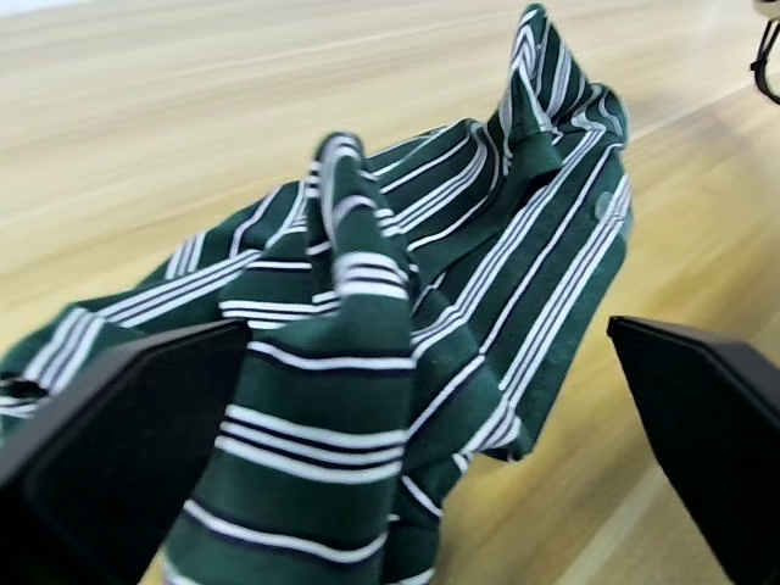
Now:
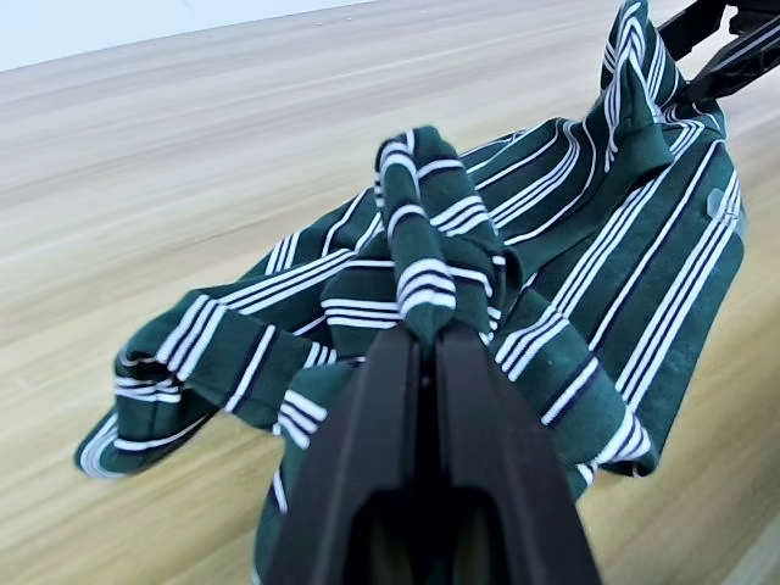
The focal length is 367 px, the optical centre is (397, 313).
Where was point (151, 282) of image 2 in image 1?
[51, 284]
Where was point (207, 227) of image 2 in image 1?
[115, 223]
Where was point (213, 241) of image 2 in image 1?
[121, 239]
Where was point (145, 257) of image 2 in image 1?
[45, 257]
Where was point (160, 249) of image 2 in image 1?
[61, 248]
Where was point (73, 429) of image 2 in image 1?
out of view
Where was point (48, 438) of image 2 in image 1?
out of view
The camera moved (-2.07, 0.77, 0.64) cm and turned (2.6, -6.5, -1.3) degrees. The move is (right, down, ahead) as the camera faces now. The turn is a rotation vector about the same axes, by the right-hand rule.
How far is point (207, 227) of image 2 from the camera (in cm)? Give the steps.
In image 1: (115, 223)
Lens distortion: small
Corrected for the turn = (115, 223) rotated by (-2.6, 6.5, 1.3) degrees = (180, 241)
Parallax in x = 180 - 207 = -27 px
Pixels from centre = 180 - 397 = -217 px
Depth = (focal length · move right - pixels from centre · move ahead) / parallax = (367 · (-2.07) - (-217) · 0.64) / (-27) = (-759.69 - (-138.88)) / (-27) = -620.81 / (-27) = 23.0 cm
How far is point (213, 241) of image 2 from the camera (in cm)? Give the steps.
In image 1: (121, 239)
Lens distortion: small
Corrected for the turn = (121, 239) rotated by (-2.6, 6.5, 1.3) degrees = (185, 256)
Parallax in x = 185 - 213 = -28 px
Pixels from centre = 185 - 397 = -212 px
Depth = (focal length · move right - pixels from centre · move ahead) / parallax = (367 · (-2.07) - (-212) · 0.64) / (-28) = (-759.69 - (-135.68)) / (-28) = -624.01 / (-28) = 22.3 cm
